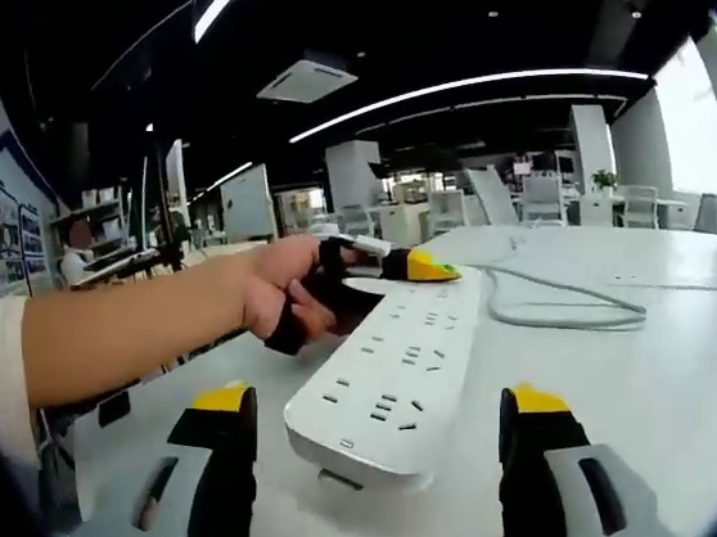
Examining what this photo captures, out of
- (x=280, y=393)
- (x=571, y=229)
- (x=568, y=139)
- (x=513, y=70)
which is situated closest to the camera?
(x=280, y=393)

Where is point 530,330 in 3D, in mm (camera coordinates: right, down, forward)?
(179, 66, 237)

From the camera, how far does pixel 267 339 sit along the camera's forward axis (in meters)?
0.213

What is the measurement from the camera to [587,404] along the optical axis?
120mm

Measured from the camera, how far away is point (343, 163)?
5.553 meters

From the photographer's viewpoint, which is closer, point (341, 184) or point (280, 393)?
point (280, 393)

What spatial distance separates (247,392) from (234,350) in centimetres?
24.4

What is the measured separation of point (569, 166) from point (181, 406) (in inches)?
254.38

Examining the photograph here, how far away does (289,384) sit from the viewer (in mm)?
227

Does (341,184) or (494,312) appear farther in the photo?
(341,184)

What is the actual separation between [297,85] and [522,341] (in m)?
3.497

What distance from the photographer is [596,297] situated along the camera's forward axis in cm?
25.7

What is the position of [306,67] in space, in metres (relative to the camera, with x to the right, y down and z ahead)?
(-0.608, -2.174, 2.306)

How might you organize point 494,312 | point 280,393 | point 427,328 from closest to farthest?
1. point 427,328
2. point 280,393
3. point 494,312

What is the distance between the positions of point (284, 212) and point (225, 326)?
4.937m

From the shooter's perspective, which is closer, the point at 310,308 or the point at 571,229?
the point at 310,308

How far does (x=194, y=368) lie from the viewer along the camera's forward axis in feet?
0.875

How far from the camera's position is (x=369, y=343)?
0.137m

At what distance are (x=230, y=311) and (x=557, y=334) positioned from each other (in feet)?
0.984

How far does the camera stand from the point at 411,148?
5205 millimetres

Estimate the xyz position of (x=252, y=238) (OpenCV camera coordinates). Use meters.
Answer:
(-0.988, -0.279, 2.374)

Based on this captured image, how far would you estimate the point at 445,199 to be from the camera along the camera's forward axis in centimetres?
338.6

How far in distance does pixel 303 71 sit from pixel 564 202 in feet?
10.541
